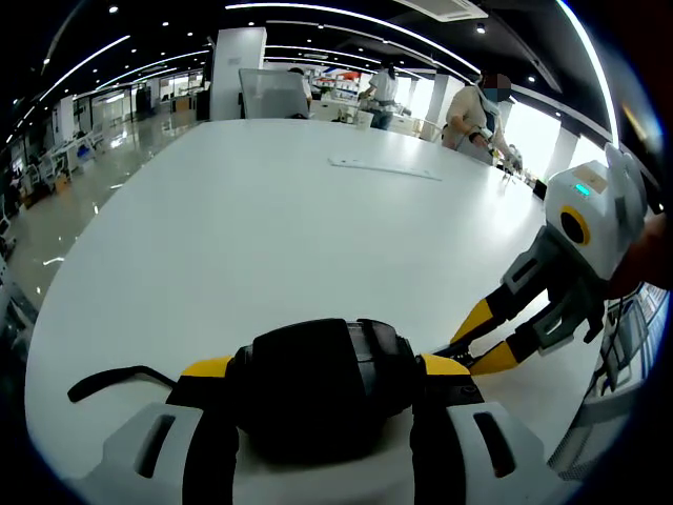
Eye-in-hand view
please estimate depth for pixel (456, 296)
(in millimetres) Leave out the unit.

221

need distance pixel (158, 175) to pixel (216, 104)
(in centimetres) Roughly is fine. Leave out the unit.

366

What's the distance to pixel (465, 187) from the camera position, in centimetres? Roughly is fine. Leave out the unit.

54

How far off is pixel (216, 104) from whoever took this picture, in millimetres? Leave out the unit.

2655

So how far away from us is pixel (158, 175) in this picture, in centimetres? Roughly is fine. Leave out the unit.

33

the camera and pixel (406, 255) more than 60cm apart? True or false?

false

